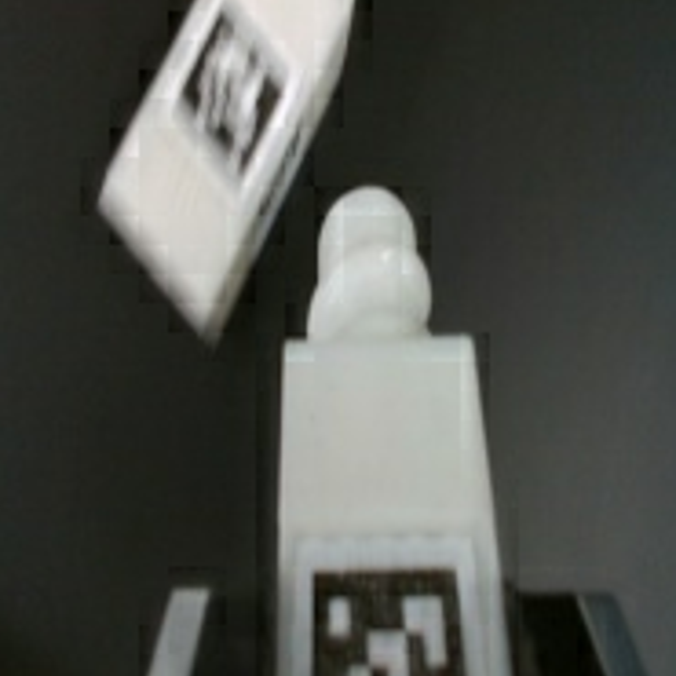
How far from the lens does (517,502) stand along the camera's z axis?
0.569 feet

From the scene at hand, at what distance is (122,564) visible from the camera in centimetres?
16.1

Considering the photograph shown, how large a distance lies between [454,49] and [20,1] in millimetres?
129

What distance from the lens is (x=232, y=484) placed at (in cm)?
16.5

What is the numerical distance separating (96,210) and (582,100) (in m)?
0.15

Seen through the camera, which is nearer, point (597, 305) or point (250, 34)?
point (250, 34)

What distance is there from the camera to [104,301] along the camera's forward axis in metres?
0.17

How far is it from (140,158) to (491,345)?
10.4cm

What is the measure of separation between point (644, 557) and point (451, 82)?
0.10 metres

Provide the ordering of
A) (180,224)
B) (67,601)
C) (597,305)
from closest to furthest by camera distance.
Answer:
1. (180,224)
2. (67,601)
3. (597,305)

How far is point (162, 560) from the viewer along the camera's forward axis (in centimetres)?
16.2

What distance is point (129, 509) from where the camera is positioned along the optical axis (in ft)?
0.53

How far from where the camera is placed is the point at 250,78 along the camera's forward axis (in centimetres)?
14.3

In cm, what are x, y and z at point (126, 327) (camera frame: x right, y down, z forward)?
(-6.0, -0.2, 16.5)

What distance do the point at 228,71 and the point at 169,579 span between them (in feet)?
0.26

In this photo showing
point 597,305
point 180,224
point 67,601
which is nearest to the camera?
point 180,224

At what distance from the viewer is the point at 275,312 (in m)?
0.17

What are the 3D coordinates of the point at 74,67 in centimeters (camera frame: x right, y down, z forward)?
(-7.6, -4.4, 16.8)

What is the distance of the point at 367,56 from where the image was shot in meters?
0.18

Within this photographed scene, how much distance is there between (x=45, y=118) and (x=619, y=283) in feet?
0.57

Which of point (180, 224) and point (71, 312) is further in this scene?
point (71, 312)

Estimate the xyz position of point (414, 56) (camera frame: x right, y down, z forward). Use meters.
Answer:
(0.024, -0.049, 0.179)
